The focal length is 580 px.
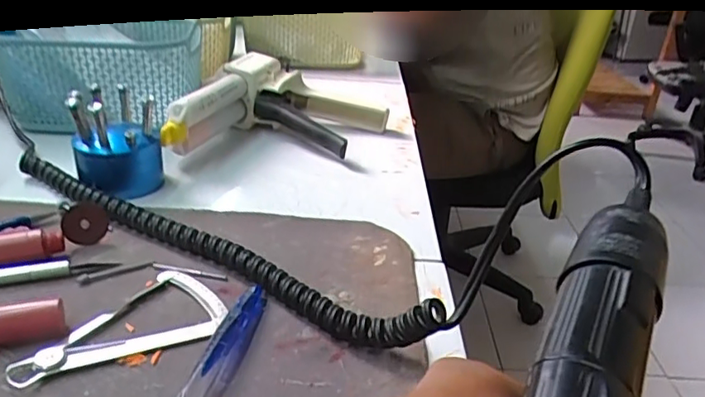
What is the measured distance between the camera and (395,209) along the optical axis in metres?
0.423

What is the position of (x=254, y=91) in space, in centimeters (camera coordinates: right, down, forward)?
(-8.7, -9.5, 51.2)

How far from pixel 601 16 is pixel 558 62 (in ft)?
0.487

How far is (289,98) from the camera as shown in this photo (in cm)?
55.8

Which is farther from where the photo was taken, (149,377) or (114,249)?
(114,249)

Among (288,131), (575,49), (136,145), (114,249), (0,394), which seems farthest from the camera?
(575,49)

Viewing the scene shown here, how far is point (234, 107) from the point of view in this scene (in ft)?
1.699

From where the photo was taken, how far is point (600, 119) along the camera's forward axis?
2.318 meters

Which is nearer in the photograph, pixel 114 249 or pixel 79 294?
pixel 79 294

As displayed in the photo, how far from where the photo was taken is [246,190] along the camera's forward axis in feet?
1.431

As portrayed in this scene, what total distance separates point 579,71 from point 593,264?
1103 millimetres

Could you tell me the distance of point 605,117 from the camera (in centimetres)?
236.5

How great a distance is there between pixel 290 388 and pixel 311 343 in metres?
0.030

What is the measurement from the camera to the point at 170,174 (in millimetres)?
447

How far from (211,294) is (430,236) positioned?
153 millimetres

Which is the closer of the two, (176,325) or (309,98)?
(176,325)

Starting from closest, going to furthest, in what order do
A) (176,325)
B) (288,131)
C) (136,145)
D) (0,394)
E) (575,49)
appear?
(0,394) → (176,325) → (136,145) → (288,131) → (575,49)

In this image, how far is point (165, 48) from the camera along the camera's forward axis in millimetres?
473

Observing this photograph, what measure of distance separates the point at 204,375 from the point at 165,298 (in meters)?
0.073

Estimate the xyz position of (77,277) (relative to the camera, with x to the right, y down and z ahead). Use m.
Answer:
(-0.150, 0.043, 0.316)

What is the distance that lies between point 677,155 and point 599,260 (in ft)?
7.640

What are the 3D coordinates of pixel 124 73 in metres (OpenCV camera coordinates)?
(-0.185, -0.102, 0.470)

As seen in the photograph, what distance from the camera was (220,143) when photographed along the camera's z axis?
50.2cm
